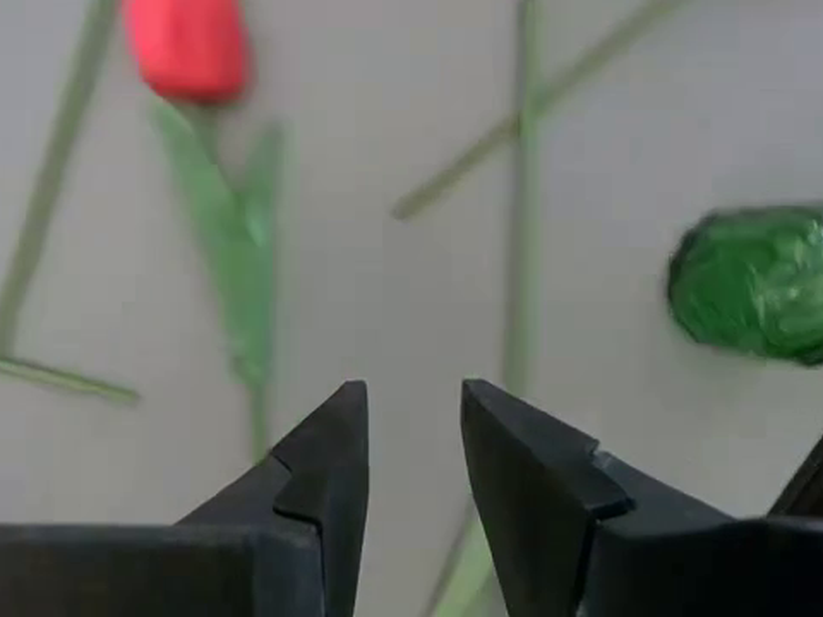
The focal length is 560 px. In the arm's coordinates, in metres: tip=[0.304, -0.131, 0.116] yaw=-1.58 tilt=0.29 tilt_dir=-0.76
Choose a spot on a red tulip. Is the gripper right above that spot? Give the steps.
Red tulip: at (189, 48)
Where the gripper would land: (325, 319)
Error right in the image: about -0.048 m
Error up in the image: about 0.098 m
Image right, in the arm's axes = (cos(yaw), sin(yaw)) = (cos(-1.58), sin(-1.58)) = (-0.009, -1.000)
Image up, in the arm's axes = (-sin(yaw), cos(yaw)) = (1.000, -0.009)
Move = error right * image right + error up * image up = -0.048 * (-0.009, -1.000) + 0.098 * (1.000, -0.009) = (0.098, 0.047) m
New position = tip + move = (0.304, -0.131) + (0.098, 0.047) = (0.402, -0.084) m
Length of the move = sqrt(0.098^2 + 0.047^2) = 0.109 m
Lined up (within 0.02 m)? 0.109 >= 0.02, so no
